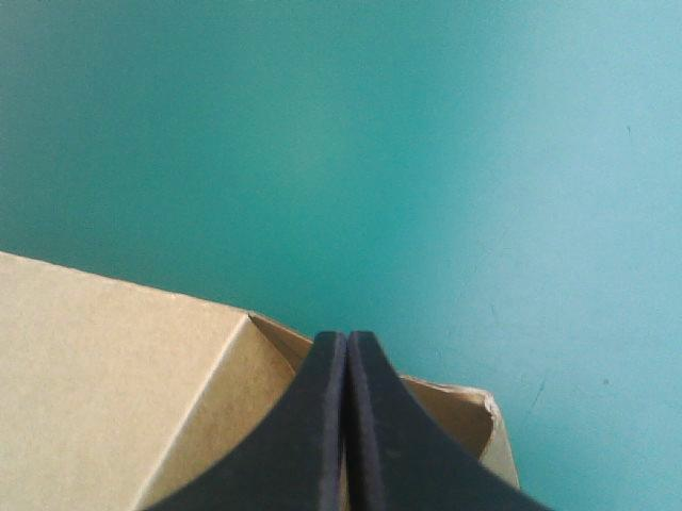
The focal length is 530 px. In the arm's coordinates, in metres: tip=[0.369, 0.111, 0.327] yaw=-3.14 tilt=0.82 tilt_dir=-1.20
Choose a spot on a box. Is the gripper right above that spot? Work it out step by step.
Box: pixel (108, 373)
Going straight down, the gripper lands at: (478, 420)
Offset right in the image ≈ -0.124 m
Offset up in the image ≈ 0.010 m
Image right, in the arm's axes = (cos(yaw), sin(yaw)) = (cos(-3.14), sin(-3.14)) = (-1.000, -0.002)
Image up, in the arm's axes = (-sin(yaw), cos(yaw)) = (0.002, -1.000)
Move = offset right × image right + offset up × image up = -0.124 × (-1.000, -0.002) + 0.010 × (0.002, -1.000) = (0.124, -0.010) m
New position = tip + move = (0.369, 0.111) + (0.124, -0.010) = (0.493, 0.101) m
Distance to move = √(0.124² + (-0.010)²) = 0.124 m
Lined up (within 0.02 m)? 0.124 ≥ 0.02, so no
